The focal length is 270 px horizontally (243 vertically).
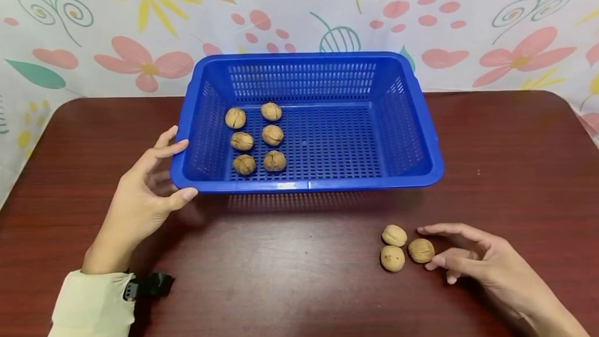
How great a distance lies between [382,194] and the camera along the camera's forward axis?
17.23 inches

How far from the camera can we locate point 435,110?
0.573m

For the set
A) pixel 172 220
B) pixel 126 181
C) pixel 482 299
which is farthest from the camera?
pixel 172 220

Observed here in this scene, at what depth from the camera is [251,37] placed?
1.380 ft

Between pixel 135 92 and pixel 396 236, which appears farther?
pixel 135 92

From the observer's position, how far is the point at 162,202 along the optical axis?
328 mm

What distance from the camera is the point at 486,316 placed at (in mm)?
353

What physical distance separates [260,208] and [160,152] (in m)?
0.170

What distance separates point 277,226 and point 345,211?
0.108 metres

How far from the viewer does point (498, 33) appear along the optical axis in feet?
1.277

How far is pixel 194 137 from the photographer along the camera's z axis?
38.2cm

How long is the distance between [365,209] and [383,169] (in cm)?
8.1

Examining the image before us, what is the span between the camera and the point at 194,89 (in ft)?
1.355

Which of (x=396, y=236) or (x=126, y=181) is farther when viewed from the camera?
(x=396, y=236)

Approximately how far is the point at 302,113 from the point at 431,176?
10.57 inches

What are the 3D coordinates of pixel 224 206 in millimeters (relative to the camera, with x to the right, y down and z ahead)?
(-118, 67, 431)

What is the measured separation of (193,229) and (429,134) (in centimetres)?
36.9

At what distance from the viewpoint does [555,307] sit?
28.6cm

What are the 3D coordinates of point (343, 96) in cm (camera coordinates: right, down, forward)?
(8.5, -15.3, 52.2)

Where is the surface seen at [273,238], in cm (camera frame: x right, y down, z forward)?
(-3.8, 11.5, 41.0)

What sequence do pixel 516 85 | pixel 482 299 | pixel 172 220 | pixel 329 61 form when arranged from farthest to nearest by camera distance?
pixel 516 85 > pixel 329 61 > pixel 172 220 > pixel 482 299

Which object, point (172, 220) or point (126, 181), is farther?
point (172, 220)

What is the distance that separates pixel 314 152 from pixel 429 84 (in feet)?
0.842
